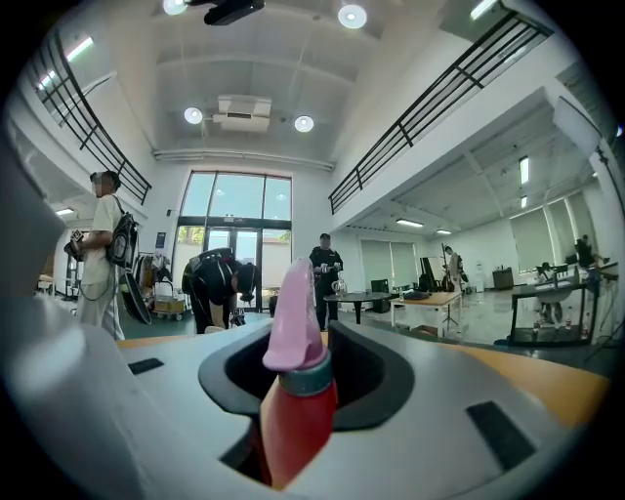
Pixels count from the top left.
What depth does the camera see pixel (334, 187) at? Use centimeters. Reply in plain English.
The range from the camera to pixel (334, 187) is 434.8 cm.

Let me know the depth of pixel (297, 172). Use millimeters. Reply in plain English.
In this image, the depth of pixel (297, 172) is roughly 4322 mm.

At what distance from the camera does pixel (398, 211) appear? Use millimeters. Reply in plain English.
In this image, the depth of pixel (398, 211) is roughly 3207 mm.

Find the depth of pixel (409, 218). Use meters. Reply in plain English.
Pixel (409, 218) sits 3.575 m from the camera.

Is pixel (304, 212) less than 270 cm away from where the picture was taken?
No.

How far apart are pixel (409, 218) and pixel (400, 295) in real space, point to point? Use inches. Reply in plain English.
Pixel (400, 295) lies at a distance from pixel (409, 218) of about 99.0 in.

